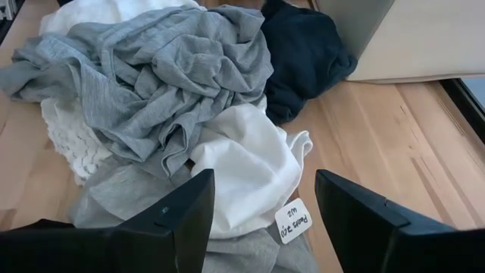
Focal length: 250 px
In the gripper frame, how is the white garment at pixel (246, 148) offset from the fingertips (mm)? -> Go 11mm to the left, 45mm down and 141mm forward.
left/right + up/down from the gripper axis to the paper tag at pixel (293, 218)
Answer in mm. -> Aligning the claw with the paper tag at pixel (293, 218) in gripper coordinates takes 42mm to the right and 127mm down.
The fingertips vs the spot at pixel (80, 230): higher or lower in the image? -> The fingertips are higher in the image.
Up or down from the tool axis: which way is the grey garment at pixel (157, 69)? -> In the tool frame, the vertical direction toward the grey garment at pixel (157, 69) is up.
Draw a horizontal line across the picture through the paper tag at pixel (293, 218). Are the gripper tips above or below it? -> The gripper tips appear above the paper tag at pixel (293, 218) in the picture.
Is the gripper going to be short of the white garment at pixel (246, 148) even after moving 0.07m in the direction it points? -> yes
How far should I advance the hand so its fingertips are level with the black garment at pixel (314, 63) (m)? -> 0.254m along the approach axis.
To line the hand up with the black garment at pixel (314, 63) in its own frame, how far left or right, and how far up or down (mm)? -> Go 81mm to the right and 32mm up.
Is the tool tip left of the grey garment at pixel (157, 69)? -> no
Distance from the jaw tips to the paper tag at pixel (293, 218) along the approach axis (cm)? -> About 13.0cm.
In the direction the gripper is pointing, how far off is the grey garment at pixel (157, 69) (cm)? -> 18.4cm from the fingertips.
